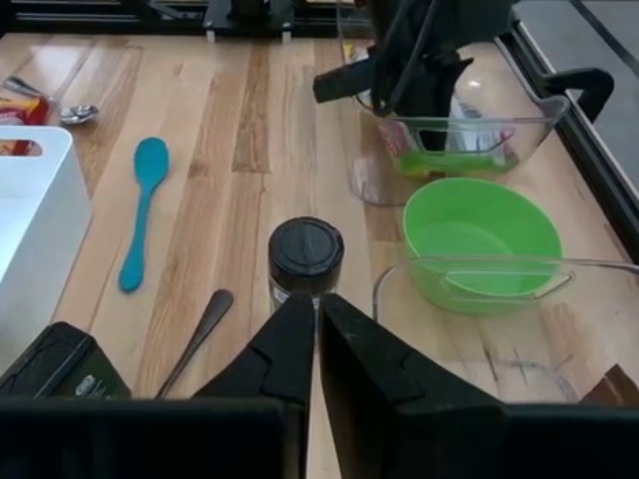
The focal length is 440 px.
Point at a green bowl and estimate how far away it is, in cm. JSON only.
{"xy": [468, 218], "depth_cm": 39.6}
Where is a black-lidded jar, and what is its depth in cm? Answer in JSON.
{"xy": [307, 245], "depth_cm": 25.7}
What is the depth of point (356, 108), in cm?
51.9
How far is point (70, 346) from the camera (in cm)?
24.2
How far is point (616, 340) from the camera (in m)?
0.333
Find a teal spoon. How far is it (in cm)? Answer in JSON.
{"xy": [152, 152], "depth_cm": 45.5}
